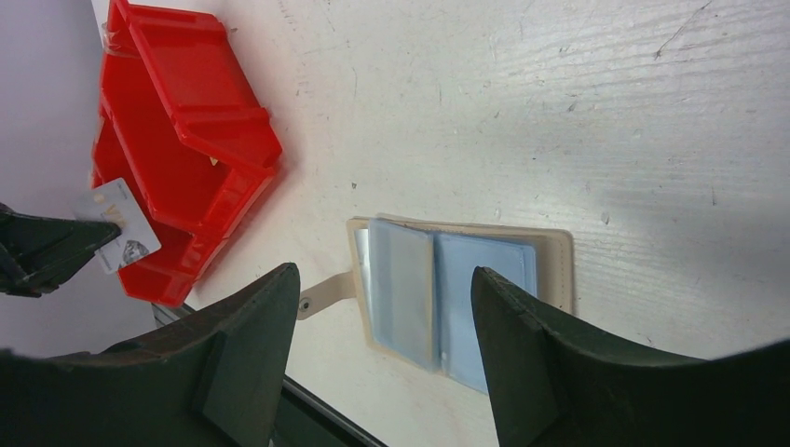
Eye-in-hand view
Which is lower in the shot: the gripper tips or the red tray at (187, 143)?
the gripper tips
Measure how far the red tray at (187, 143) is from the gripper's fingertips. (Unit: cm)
21 centimeters
